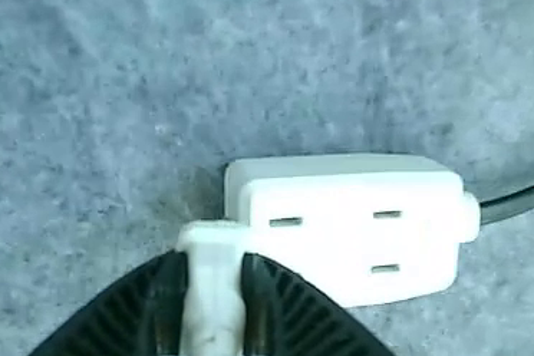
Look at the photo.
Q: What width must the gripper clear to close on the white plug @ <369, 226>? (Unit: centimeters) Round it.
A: 3 centimetres
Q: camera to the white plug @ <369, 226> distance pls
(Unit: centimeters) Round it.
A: 14 centimetres
